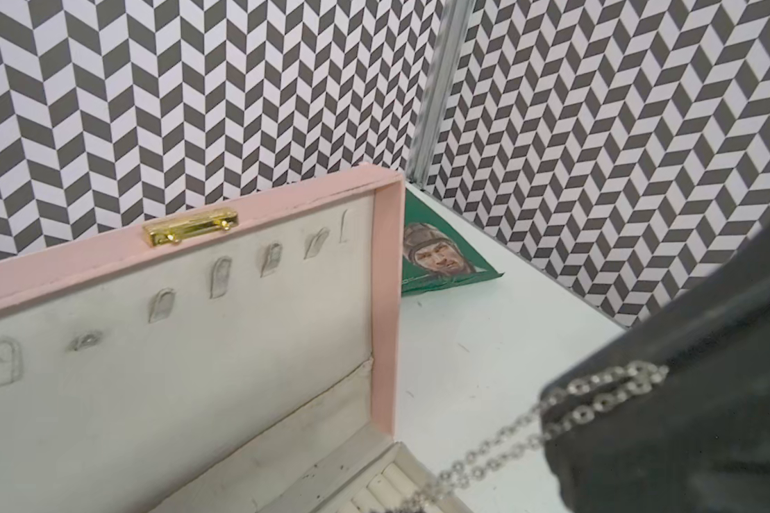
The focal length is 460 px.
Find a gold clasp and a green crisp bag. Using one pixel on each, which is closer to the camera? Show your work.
Gold clasp: pixel (174, 229), depth ≈ 18.5 cm
Green crisp bag: pixel (443, 264), depth ≈ 60.0 cm
Comparison: 18.5 < 60.0
Answer: gold clasp
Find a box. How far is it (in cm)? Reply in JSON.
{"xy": [72, 446], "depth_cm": 18.9}
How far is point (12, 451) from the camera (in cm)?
17.3
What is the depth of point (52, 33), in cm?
40.5
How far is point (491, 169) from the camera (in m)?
0.775
